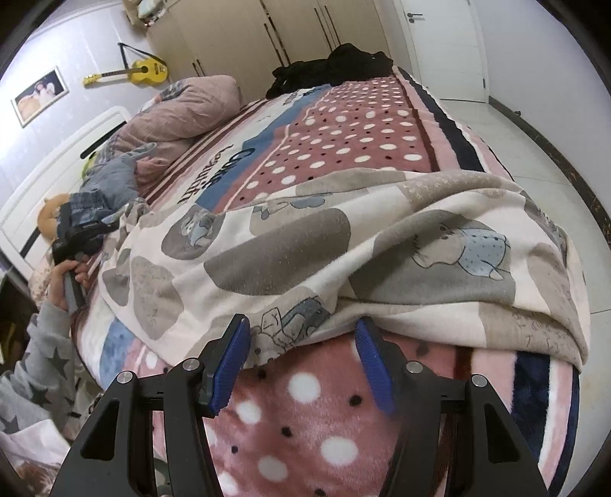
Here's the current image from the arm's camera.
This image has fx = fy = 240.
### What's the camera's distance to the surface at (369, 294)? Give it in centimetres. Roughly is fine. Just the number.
12

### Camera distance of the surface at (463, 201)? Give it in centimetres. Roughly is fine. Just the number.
11

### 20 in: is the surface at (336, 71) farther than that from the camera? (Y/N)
Y.

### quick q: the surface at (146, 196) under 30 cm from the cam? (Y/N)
N.

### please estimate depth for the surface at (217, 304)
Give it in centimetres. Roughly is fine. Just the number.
15

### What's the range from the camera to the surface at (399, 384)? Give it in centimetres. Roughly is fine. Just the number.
6

